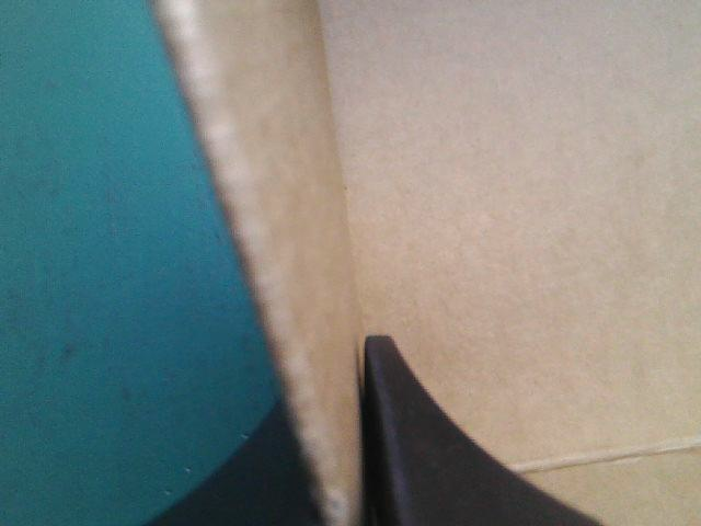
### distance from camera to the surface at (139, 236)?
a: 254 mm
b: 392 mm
a

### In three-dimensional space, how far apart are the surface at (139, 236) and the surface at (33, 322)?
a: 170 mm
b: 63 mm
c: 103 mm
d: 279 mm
b

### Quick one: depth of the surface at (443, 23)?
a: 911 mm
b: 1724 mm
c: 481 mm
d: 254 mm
d

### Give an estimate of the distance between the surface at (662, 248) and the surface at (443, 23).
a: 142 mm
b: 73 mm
a

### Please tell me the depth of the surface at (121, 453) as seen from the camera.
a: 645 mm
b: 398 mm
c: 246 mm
c

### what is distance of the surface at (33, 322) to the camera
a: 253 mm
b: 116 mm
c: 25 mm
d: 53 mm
a

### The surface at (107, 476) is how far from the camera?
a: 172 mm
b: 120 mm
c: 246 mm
c

